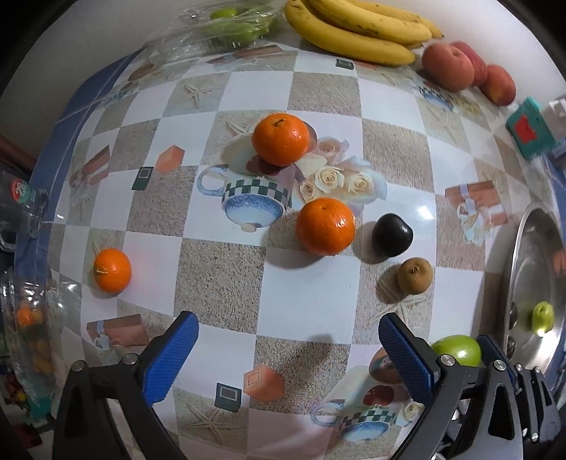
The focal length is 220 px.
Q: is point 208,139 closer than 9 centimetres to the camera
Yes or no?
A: no
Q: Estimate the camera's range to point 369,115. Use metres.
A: ~0.158 metres
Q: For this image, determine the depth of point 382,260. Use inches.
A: ~5.7 inches
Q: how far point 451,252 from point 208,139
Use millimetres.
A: ~228 millimetres
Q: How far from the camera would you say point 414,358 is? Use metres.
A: ~0.069 metres
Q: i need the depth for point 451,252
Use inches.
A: ~5.6 inches
